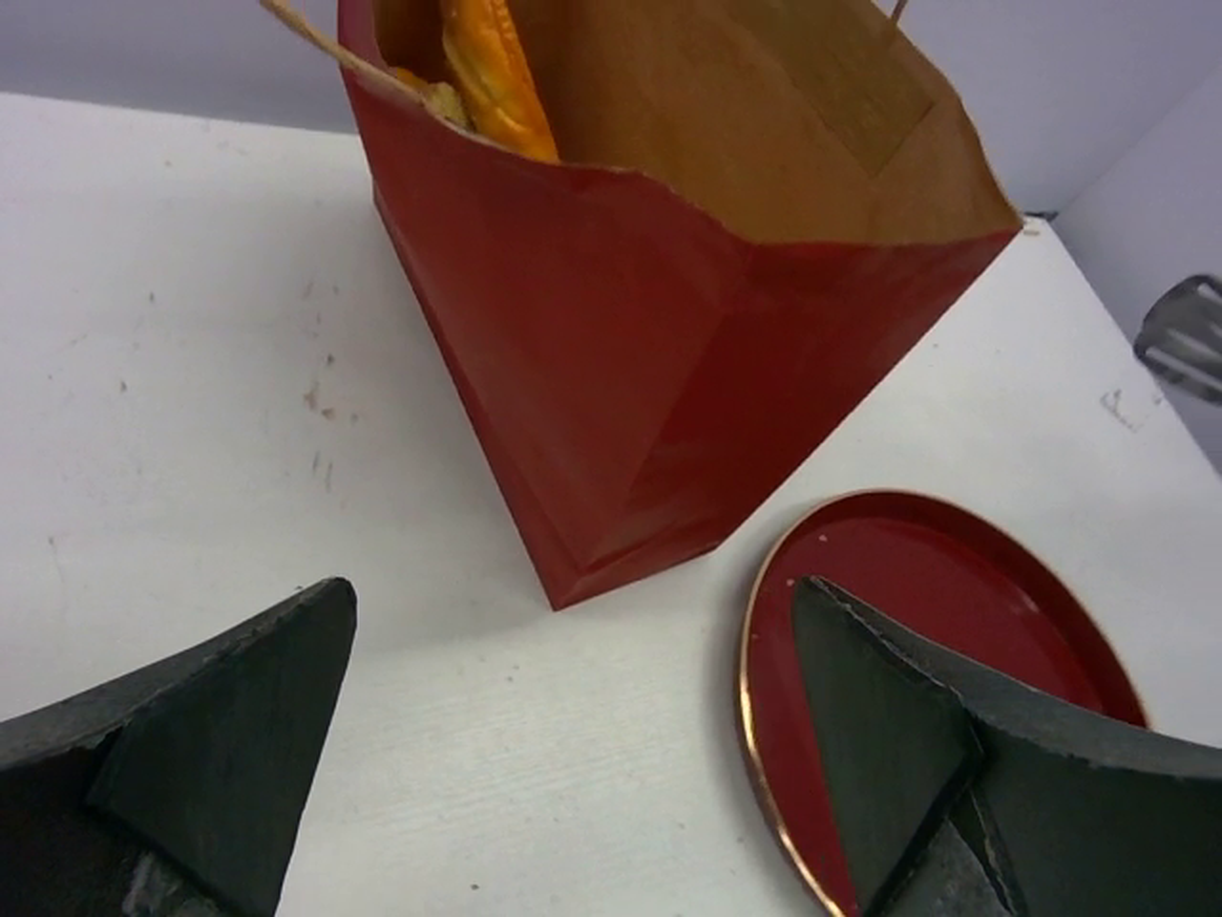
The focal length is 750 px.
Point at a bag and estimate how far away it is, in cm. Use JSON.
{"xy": [663, 310], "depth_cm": 24.0}
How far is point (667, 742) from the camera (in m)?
0.397
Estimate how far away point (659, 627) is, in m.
0.429
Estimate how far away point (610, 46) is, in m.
0.437
